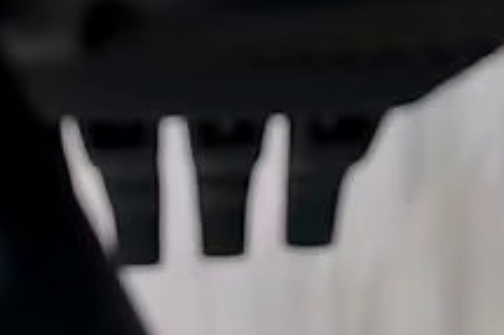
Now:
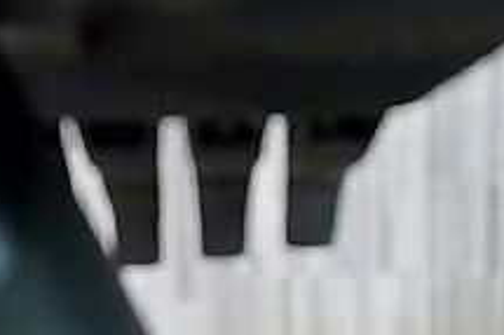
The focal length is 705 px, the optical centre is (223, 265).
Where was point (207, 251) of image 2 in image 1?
on the gripper
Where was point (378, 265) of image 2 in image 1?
out of view
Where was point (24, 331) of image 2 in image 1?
on the gripper
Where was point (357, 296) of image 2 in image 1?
out of view
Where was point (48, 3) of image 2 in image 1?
on the gripper
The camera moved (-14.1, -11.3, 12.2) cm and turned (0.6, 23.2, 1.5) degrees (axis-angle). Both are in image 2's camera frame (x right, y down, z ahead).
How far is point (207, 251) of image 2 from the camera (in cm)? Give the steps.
Match in image 1: it moves with the camera, so can't triangulate
Depth by eye ≈ 16.3 cm
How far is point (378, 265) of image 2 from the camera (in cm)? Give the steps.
Match in image 1: out of view, so can't triangulate
Depth by eye ≈ 80.4 cm
